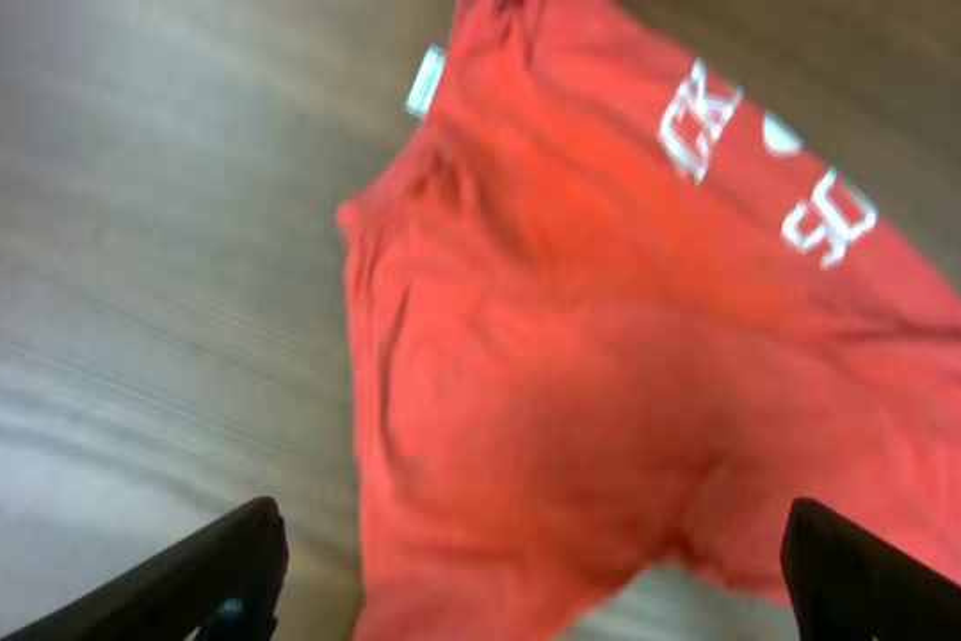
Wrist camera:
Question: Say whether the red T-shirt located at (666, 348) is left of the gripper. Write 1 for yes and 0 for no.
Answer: 0

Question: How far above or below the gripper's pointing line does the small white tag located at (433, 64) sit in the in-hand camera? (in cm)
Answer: Go 5.9 cm up.

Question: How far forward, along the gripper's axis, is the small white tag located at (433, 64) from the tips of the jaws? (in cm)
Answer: I'd say 28.6 cm.

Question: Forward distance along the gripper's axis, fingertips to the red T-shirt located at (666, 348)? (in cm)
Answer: 26.9 cm from the fingertips.

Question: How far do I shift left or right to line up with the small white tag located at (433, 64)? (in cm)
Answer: It comes to 6.0 cm to the left.

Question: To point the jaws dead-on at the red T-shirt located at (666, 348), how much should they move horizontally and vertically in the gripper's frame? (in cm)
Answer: It's 8.6 cm to the right and 11.3 cm down.

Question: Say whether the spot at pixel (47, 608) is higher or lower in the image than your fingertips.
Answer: The spot at pixel (47, 608) is lower in the image.

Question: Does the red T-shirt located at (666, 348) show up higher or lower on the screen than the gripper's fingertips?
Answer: In the image, the red T-shirt located at (666, 348) appears higher than the gripper's fingertips.

